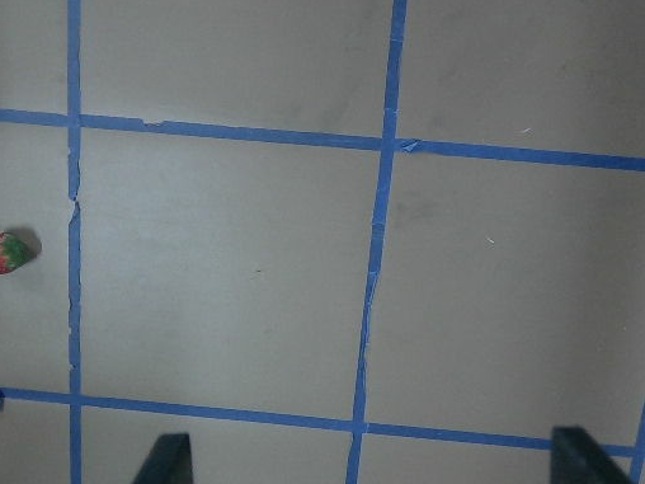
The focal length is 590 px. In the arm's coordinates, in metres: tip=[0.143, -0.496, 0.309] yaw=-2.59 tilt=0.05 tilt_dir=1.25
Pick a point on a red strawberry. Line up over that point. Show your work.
Red strawberry: at (4, 252)
Spot straight below the gripper: (358, 249)
Offset right in the picture ≈ -0.273 m
Offset up in the picture ≈ 0.006 m
Picture right, in the arm's axes = (cos(yaw), sin(yaw)) = (cos(-2.59), sin(-2.59)) = (-0.852, -0.524)
Picture up, in the arm's axes = (-sin(yaw), cos(yaw)) = (0.524, -0.852)
Move = offset right × picture right + offset up × picture up = -0.273 × (-0.852, -0.524) + 0.006 × (0.524, -0.852) = (0.236, 0.138) m
Target = tip + move = (0.143, -0.496) + (0.236, 0.138) = (0.379, -0.358) m
Length of the move = √(0.236² + 0.138²) = 0.273 m
Lined up before the move (within 0.02 m)? 0.273 ≥ 0.02, so no
